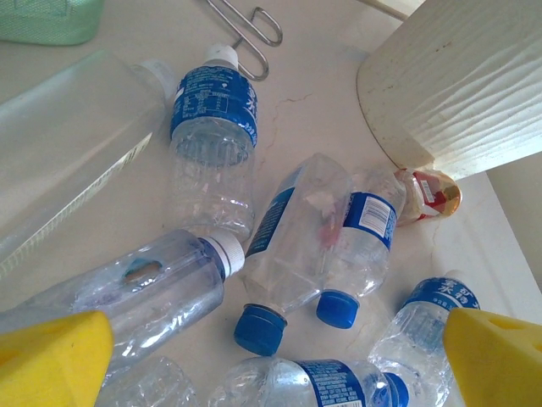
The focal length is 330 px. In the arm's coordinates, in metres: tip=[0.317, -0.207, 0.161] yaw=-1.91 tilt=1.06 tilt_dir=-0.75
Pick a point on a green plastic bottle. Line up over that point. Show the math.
Green plastic bottle: pixel (36, 21)
Where the gripper would land: (164, 348)
Offset right in the image: about -0.104 m
Offset up in the image: about 0.188 m
Image right, in the arm's axes = (cos(yaw), sin(yaw)) = (cos(-1.91), sin(-1.91)) = (-0.333, -0.943)
Image up, in the arm's axes = (-sin(yaw), cos(yaw)) = (0.943, -0.333)
Move = offset right * image right + offset up * image up = -0.104 * (-0.333, -0.943) + 0.188 * (0.943, -0.333) = (0.212, 0.035) m
Target = tip + move = (0.317, -0.207) + (0.212, 0.035) = (0.529, -0.172) m
Length of the move = sqrt(0.212^2 + 0.035^2) = 0.215 m
Lined up already (within 0.02 m)? 0.215 >= 0.02, so no
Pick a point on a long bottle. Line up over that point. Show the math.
Long bottle: pixel (158, 288)
Where the gripper would land: (164, 348)
Offset right in the image: about -0.007 m
Offset up in the image: about 0.029 m
Image right, in the arm's axes = (cos(yaw), sin(yaw)) = (cos(-1.91), sin(-1.91)) = (-0.333, -0.943)
Image up, in the arm's axes = (-sin(yaw), cos(yaw)) = (0.943, -0.333)
Move = offset right * image right + offset up * image up = -0.007 * (-0.333, -0.943) + 0.029 * (0.943, -0.333) = (0.030, -0.003) m
Target = tip + move = (0.317, -0.207) + (0.030, -0.003) = (0.347, -0.210) m
Length of the move = sqrt(0.030^2 + (-0.003)^2) = 0.030 m
Lined up already (within 0.02 m)? 0.030 >= 0.02, so no
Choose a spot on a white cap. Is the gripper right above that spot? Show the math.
White cap: pixel (226, 245)
Where the gripper would land: (164, 348)
Offset right in the image: about 0.032 m
Offset up in the image: about 0.062 m
Image right, in the arm's axes = (cos(yaw), sin(yaw)) = (cos(-1.91), sin(-1.91)) = (-0.333, -0.943)
Image up, in the arm's axes = (-sin(yaw), cos(yaw)) = (0.943, -0.333)
Move = offset right * image right + offset up * image up = 0.032 * (-0.333, -0.943) + 0.062 * (0.943, -0.333) = (0.048, -0.051) m
Target = tip + move = (0.317, -0.207) + (0.048, -0.051) = (0.365, -0.258) m
Length of the move = sqrt(0.048^2 + (-0.051)^2) = 0.070 m
Lined up (within 0.02 m)? 0.070 >= 0.02, so no
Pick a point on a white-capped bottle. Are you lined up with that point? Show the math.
White-capped bottle: pixel (215, 110)
Where the gripper would land: (164, 348)
Offset right in the image: about 0.008 m
Offset up in the image: about 0.146 m
Image right, in the arm's axes = (cos(yaw), sin(yaw)) = (cos(-1.91), sin(-1.91)) = (-0.333, -0.943)
Image up, in the arm's axes = (-sin(yaw), cos(yaw)) = (0.943, -0.333)
Move = offset right * image right + offset up * image up = 0.008 * (-0.333, -0.943) + 0.146 * (0.943, -0.333) = (0.135, -0.056) m
Target = tip + move = (0.317, -0.207) + (0.135, -0.056) = (0.452, -0.263) m
Length of the move = sqrt(0.135^2 + (-0.056)^2) = 0.146 m
Lined up (within 0.02 m)? 0.146 >= 0.02, so no
